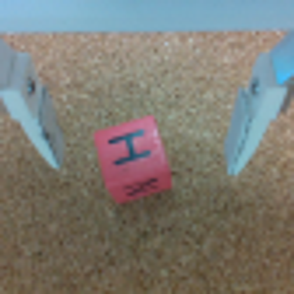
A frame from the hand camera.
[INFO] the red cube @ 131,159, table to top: 1.9 in.
